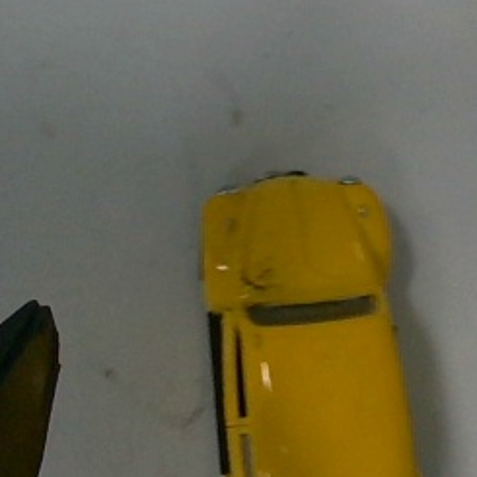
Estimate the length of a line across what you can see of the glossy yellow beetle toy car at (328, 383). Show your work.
Real span ≈ 4.1 cm
Edge pixels: (215, 394), (401, 377)
Span in the image = √((401 − 215)² + (394 − 377)²) = 187 px
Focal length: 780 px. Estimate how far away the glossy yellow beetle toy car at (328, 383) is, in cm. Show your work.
Depth = focal length × real span / span in the image = 780 × 4.1 / 187 = 17.1 cm
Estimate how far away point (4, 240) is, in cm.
20.6
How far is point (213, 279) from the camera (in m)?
0.175
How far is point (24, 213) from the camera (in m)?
0.209
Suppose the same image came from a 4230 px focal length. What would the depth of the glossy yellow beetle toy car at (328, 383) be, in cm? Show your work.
Depth = focal length × real span / span in the image = 4230 × 4.1 / 187 = 92.7 cm
